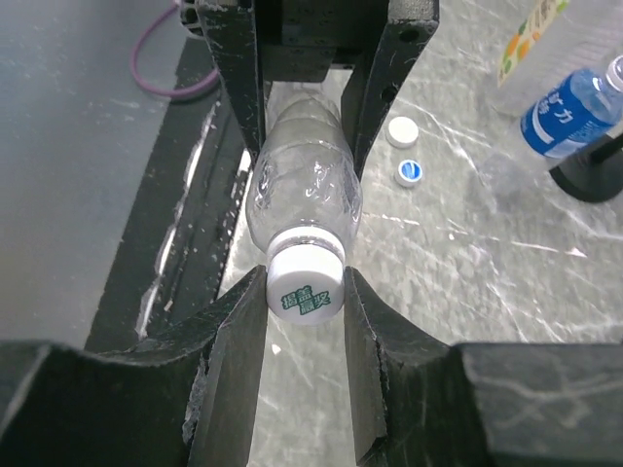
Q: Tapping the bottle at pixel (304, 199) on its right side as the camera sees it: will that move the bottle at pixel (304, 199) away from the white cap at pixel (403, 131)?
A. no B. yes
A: B.
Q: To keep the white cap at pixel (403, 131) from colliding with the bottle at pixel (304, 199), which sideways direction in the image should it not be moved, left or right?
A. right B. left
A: B.
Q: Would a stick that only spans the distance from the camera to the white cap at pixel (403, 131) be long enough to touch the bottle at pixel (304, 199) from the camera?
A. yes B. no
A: A.
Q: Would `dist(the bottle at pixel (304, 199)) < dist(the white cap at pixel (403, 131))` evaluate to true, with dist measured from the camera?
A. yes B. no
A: A.
